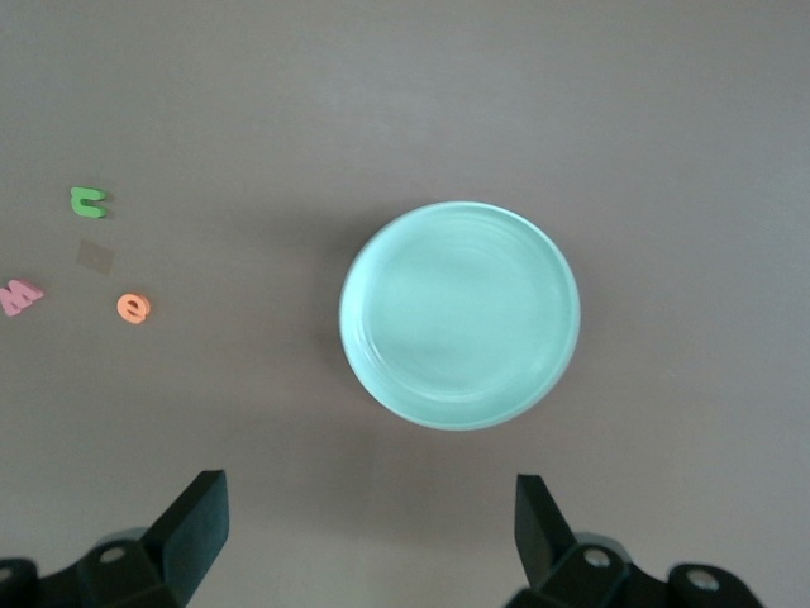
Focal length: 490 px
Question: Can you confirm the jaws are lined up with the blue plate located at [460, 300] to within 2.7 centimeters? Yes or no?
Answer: No.

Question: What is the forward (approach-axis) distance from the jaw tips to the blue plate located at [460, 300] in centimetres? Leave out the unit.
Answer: 26.9

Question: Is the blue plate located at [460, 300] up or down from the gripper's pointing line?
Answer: up

